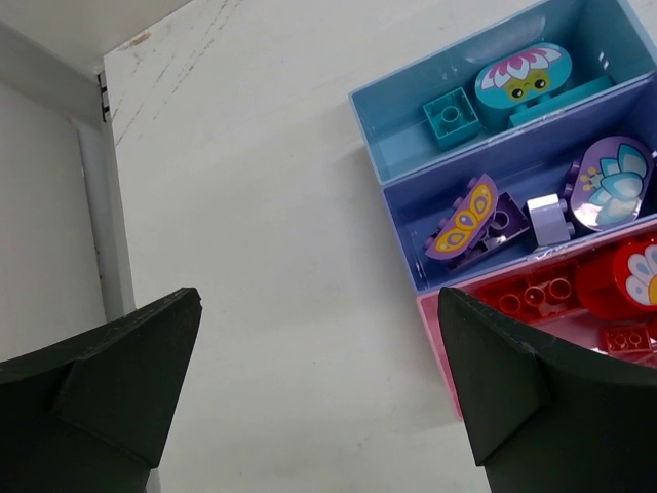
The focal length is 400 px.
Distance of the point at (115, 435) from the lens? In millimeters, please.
About 94 mm from the camera.
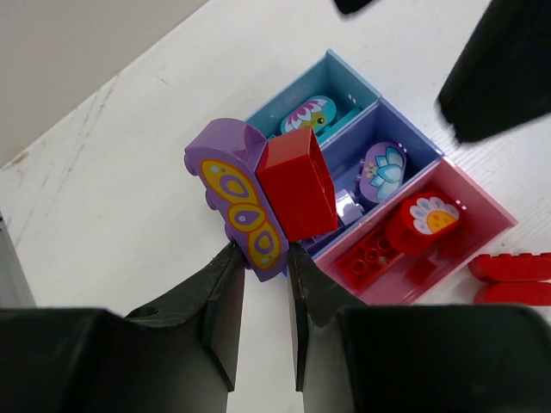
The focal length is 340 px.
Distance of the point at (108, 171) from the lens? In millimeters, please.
About 437 mm from the camera.
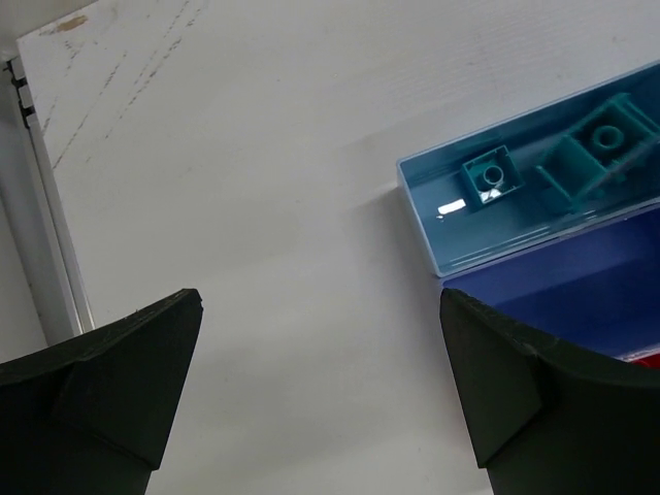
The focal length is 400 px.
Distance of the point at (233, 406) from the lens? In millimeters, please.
About 326 mm from the camera.
